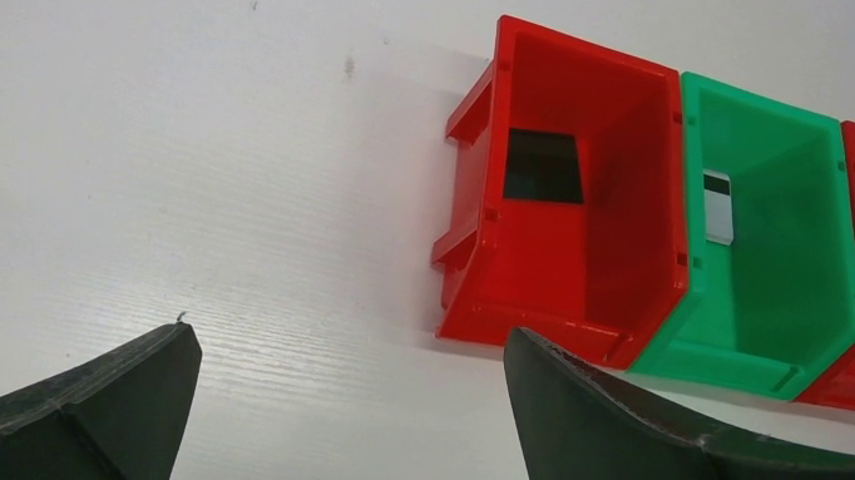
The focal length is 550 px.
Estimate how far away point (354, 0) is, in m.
0.374
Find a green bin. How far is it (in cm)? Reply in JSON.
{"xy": [766, 320], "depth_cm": 36.0}
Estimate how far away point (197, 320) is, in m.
0.299
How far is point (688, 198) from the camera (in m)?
0.301
